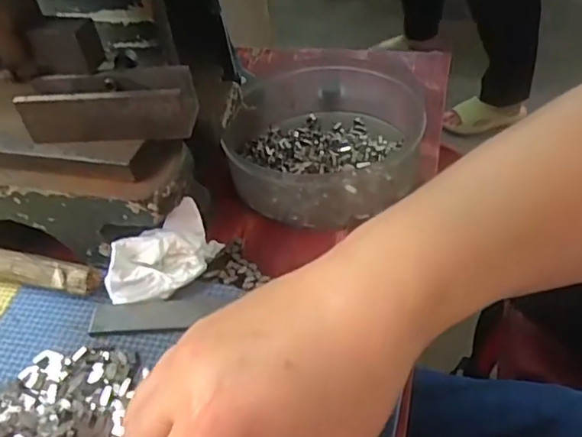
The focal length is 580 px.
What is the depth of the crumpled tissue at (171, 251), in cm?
33.1
